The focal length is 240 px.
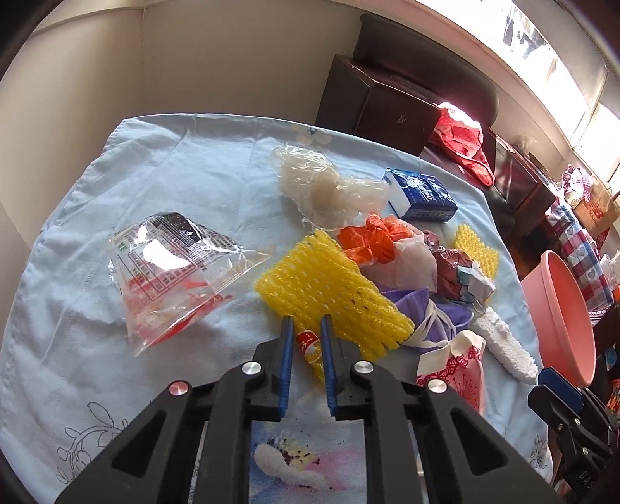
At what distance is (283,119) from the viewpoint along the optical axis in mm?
1102

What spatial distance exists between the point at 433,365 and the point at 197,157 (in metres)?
0.265

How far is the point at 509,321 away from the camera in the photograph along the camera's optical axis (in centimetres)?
17.8

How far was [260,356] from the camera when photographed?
8.5cm

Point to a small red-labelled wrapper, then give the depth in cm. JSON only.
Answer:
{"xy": [309, 345], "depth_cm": 12.1}

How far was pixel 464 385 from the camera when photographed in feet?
0.352

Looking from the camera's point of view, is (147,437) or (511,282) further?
(511,282)

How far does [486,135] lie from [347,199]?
1.127 metres

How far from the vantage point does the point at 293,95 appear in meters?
0.979

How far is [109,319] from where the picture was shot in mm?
107

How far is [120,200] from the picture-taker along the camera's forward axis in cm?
15.7

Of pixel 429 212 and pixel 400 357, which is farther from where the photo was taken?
pixel 429 212

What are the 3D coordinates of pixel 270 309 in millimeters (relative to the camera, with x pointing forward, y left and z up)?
(140, 22, -27)

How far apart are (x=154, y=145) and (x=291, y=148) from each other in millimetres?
160

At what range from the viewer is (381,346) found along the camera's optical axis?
11.3 cm

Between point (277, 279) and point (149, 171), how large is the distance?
0.175 meters

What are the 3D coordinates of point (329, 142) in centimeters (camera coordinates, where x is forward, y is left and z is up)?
(25.6, -2.6, 14.3)

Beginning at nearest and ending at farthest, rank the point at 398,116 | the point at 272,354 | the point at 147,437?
the point at 147,437 → the point at 272,354 → the point at 398,116

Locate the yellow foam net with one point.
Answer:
(329, 287)
